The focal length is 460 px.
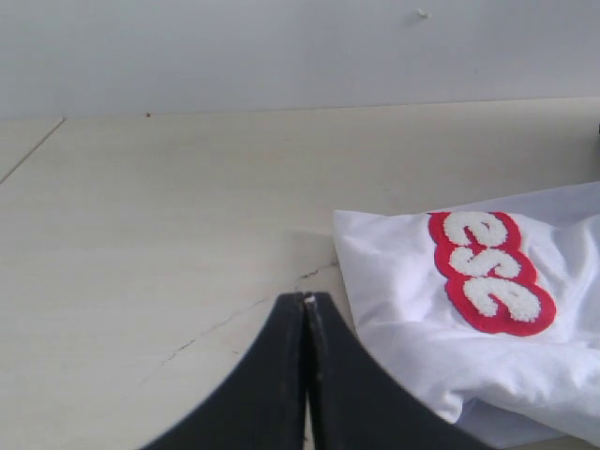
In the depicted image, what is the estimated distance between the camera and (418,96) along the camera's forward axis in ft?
2.188

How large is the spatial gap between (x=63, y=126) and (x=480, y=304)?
0.620 meters

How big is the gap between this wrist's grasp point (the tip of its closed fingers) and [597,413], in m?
0.206

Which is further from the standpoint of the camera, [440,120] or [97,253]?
[440,120]

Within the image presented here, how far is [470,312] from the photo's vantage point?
0.300 metres

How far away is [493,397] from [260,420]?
0.226m

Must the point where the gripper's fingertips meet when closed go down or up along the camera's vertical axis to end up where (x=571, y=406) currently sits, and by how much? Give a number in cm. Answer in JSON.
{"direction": "down", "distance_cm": 7.3}

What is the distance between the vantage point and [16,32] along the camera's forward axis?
631 millimetres

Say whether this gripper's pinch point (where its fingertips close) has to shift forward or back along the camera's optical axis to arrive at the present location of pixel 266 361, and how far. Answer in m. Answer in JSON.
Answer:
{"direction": "back", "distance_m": 0.036}

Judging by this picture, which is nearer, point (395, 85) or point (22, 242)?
point (22, 242)

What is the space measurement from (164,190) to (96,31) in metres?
0.276

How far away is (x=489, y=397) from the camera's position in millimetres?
250

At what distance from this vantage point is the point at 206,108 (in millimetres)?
686

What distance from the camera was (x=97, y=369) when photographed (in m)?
0.320

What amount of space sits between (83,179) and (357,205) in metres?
0.322

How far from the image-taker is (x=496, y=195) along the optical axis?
472 mm

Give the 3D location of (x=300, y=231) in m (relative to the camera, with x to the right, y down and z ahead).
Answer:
(0.002, 0.026, 0.439)

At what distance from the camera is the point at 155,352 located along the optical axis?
331 mm

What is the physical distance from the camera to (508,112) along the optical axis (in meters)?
0.635

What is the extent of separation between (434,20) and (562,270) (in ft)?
1.318

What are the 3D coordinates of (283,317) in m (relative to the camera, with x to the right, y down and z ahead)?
(-0.003, 0.025, 0.100)

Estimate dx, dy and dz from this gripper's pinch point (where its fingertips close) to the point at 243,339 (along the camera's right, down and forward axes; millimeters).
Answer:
(-41, 66, 215)

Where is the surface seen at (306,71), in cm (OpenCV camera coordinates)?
(1.1, -18.7, 65.0)

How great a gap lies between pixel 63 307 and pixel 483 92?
23.12 inches
